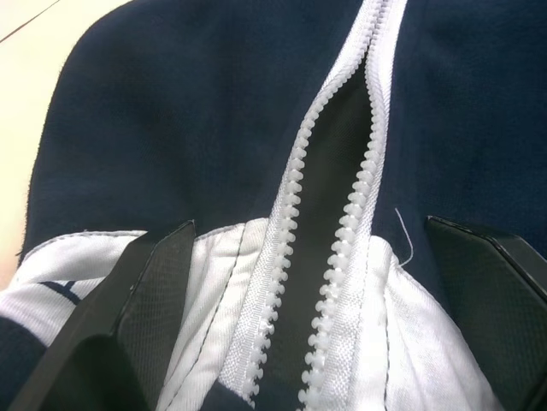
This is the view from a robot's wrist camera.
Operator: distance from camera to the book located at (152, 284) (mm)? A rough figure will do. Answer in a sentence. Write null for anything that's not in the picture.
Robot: null
